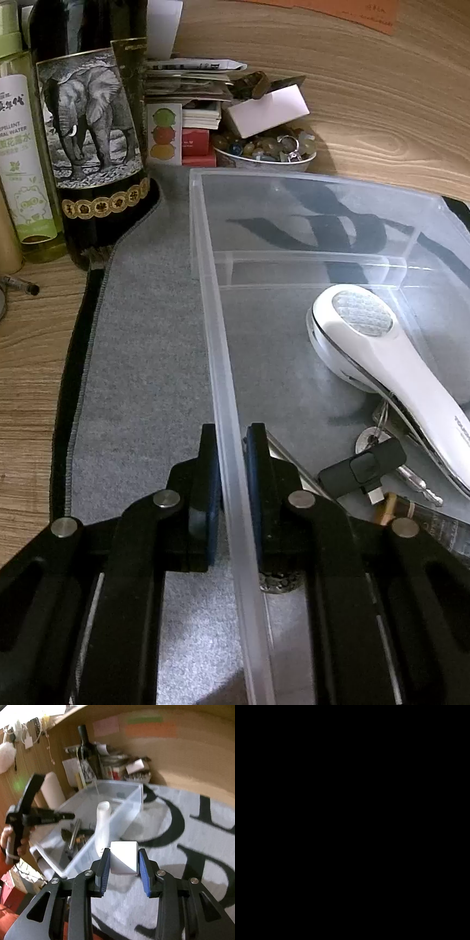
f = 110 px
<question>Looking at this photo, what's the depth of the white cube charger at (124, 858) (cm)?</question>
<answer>10.9</answer>
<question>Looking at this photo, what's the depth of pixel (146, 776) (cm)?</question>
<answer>38.3</answer>
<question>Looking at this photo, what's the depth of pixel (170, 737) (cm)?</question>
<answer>28.3</answer>
